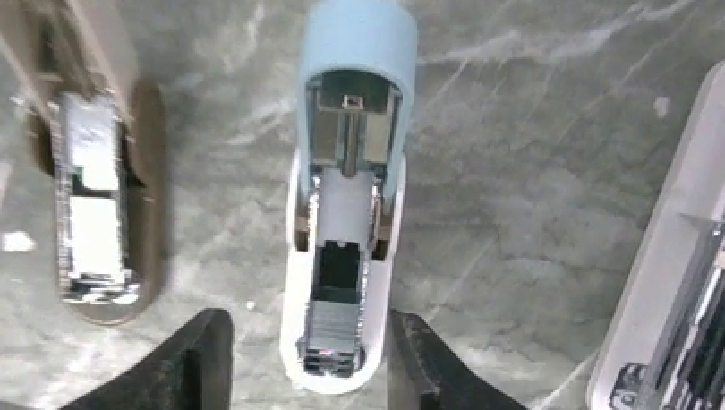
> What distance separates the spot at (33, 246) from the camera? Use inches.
Around 8.4 in.
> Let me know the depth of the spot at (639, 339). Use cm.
20.3 cm or so.
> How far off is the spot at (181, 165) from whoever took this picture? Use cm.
Roughly 21.0 cm.
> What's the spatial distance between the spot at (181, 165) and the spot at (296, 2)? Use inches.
About 2.1 in.
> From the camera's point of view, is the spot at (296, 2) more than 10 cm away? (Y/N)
Y
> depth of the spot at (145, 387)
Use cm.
Looks like 10.2 cm.
